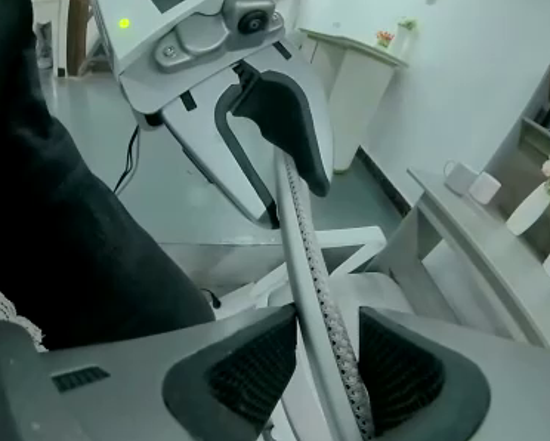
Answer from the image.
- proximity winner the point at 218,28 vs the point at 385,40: The point at 218,28.
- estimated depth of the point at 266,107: 176 millimetres.
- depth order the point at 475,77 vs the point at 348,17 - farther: The point at 348,17.
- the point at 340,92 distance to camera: 1096 millimetres.
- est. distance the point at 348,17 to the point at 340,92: 1598 millimetres.
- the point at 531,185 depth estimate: 469 millimetres.
